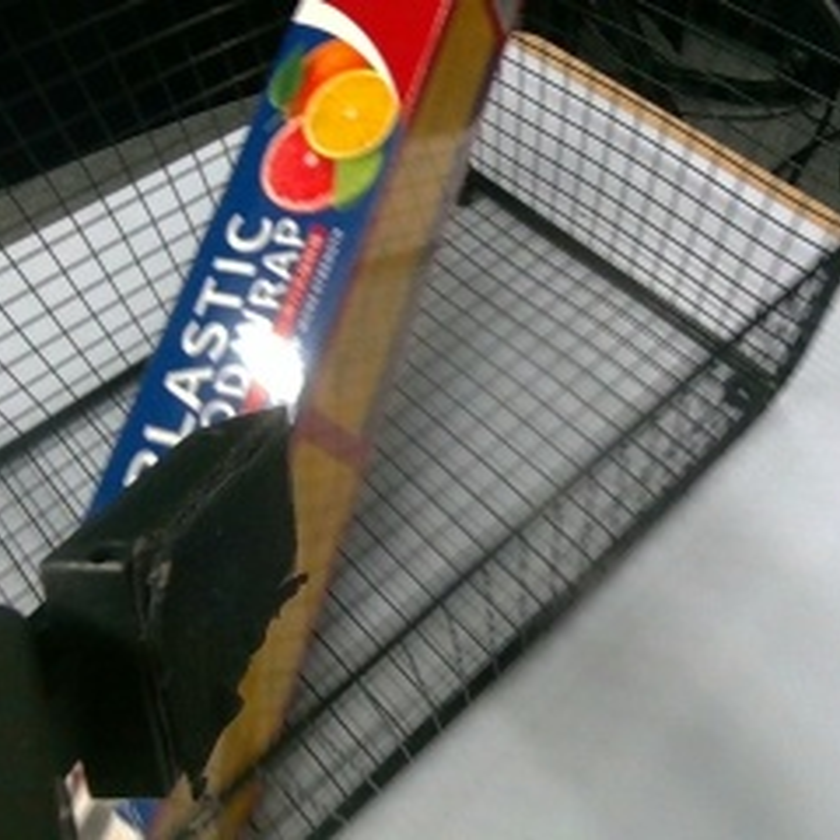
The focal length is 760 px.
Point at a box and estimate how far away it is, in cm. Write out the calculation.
Position in the image: (292, 309)
Edges: (160, 346), (372, 417)
Span in pixels = √((372 − 160)² + (417 − 346)²) = 224 px
Real span ≈ 6.4 cm
Depth = focal length × real span / span in pixels = 760 × 6.4 / 224 = 21.7 cm
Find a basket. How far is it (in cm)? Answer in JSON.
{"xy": [530, 446], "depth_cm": 31.1}
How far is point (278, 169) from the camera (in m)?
0.222
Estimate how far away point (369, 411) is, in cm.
23.7
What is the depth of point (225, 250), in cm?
21.7
